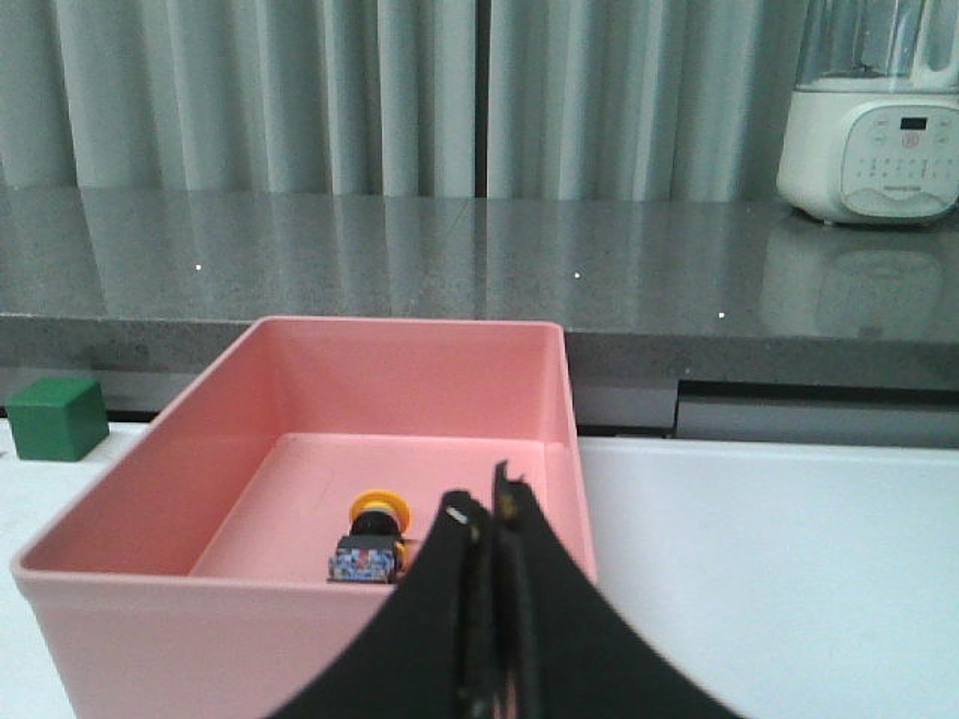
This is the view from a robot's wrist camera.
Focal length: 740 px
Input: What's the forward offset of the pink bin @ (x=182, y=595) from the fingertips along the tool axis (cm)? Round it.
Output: The pink bin: 14 centimetres.
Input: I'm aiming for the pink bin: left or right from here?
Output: Pretty sure it's left.
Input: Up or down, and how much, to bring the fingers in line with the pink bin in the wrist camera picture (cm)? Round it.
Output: Should be 13 centimetres down.
